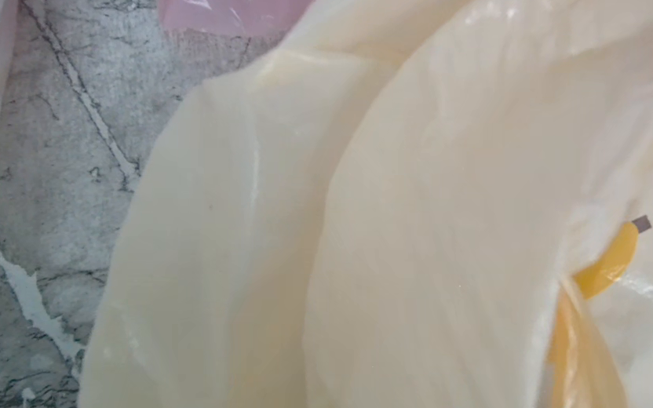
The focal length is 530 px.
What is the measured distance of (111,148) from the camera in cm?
23.3

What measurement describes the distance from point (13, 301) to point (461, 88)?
0.199 metres

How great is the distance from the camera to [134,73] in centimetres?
24.0

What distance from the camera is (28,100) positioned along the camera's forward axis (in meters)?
0.245

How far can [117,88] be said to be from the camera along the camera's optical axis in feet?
0.787

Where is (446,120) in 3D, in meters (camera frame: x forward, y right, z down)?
(0.083, 0.020, -0.013)

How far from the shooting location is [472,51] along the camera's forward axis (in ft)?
0.272

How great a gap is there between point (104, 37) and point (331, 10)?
0.575 feet

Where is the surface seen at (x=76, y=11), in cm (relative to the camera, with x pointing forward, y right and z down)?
(25.3, -10.1, -7.7)

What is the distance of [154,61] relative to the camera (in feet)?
0.789

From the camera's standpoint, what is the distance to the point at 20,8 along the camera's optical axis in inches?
10.16

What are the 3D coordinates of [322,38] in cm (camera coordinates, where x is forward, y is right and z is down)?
(10.3, 0.0, -2.9)

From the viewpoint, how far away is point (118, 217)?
22.5cm

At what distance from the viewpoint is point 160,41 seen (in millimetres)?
243
